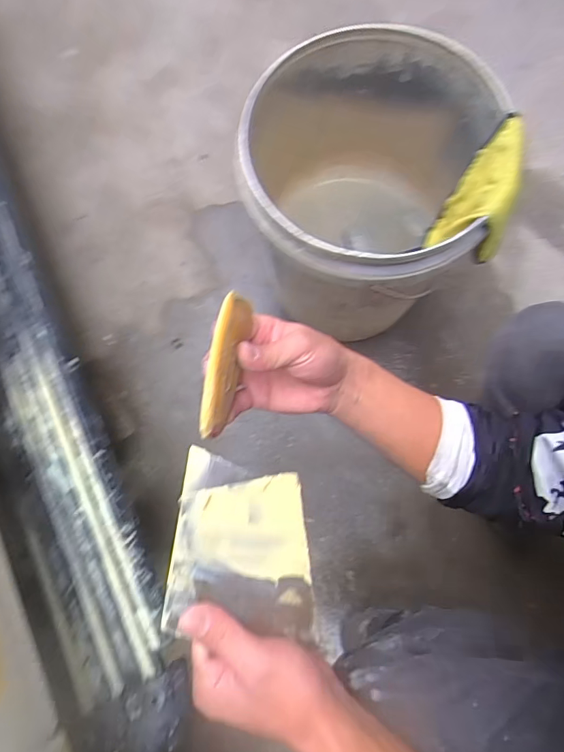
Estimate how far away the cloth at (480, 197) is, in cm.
59.7
